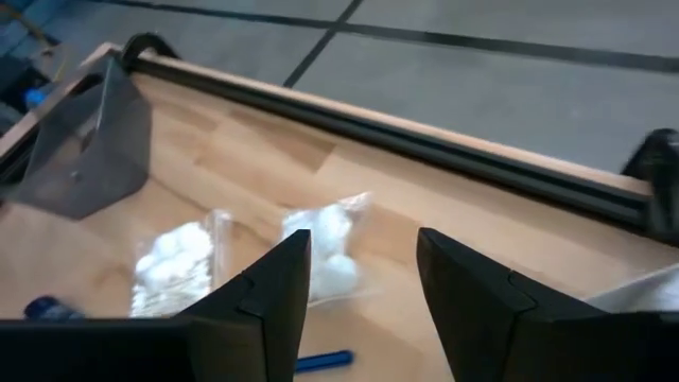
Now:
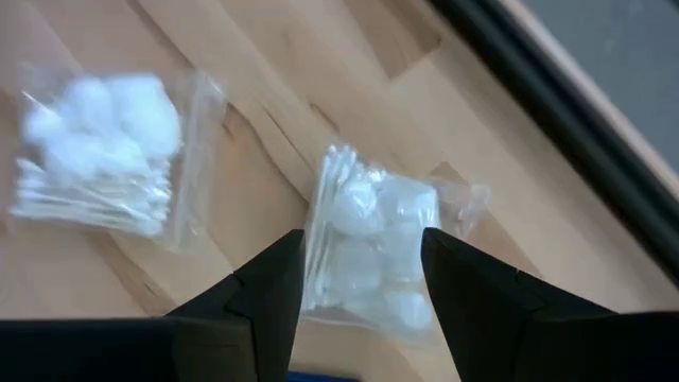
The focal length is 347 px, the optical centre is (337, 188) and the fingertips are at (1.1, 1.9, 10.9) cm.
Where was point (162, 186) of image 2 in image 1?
[205, 272]
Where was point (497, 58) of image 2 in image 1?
[366, 138]
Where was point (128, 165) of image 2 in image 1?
[185, 268]
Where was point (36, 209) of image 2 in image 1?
[142, 312]
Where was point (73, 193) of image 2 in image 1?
[160, 294]
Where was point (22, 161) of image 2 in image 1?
[135, 288]
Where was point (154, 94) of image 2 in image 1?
[194, 230]
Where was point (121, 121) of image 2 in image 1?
[180, 247]
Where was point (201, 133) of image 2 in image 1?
[221, 240]
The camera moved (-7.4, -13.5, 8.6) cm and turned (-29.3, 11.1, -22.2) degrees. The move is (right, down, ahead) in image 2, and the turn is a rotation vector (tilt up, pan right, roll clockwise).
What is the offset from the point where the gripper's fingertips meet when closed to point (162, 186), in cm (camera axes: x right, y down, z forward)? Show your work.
Same point in image 1: (205, 272)
Lens distortion: small
Corrected for the turn = (205, 272) rotated by (29.3, -11.1, 22.2) degrees = (123, 12)
Disparity in y = 12 - 186 = -174 px
Pixels from centre = 12 - 188 = -176 px
Depth = (focal length * move down - pixels from centre * move ahead) / disparity = (347 * (-13.5) - (-176) * 8.6) / (-174) = (-4684.5 - (-1513.6)) / (-174) = -3170.9 / (-174) = 18.2 cm
Right of the camera = (x - centre x) * depth / focal length = (162 - 337) * 18.2 / 347 = -9.2 cm
Down from the camera = (y - centre y) * depth / focal length = (186 - 188) * 18.2 / 347 = -0.1 cm
Offset = (right, down, depth) - fingertips = (-9.2, -0.1, 18.2) - (1.1, 1.9, 10.9) = (-10.3, -2.0, 7.3) cm
Is that point where the fingertips would close? no
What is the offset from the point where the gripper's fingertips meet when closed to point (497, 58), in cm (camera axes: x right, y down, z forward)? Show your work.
Same point in image 1: (366, 138)
Lens distortion: small
Corrected for the turn = (366, 138) rotated by (29.3, -11.1, 22.2) degrees = (358, -67)
Disparity in x = 358 - 497 = -139 px
Pixels from centre = 358 - 337 = 21 px
Depth = (focal length * move right - pixels from centre * move ahead) / disparity = (347 * (-7.4) - 21 * 8.6) / (-139) = (-2567.8 - 180.6) / (-139) = -2748.4 / (-139) = 19.8 cm
Right of the camera = (x - centre x) * depth / focal length = (497 - 337) * 19.8 / 347 = 9.1 cm
Down from the camera = (y - centre y) * depth / focal length = (58 - 188) * 19.8 / 347 = -7.4 cm
Offset = (right, down, depth) - fingertips = (9.1, -7.4, 19.8) - (1.1, 1.9, 10.9) = (8.0, -9.3, 8.9) cm
Is that point where the fingertips would close? no
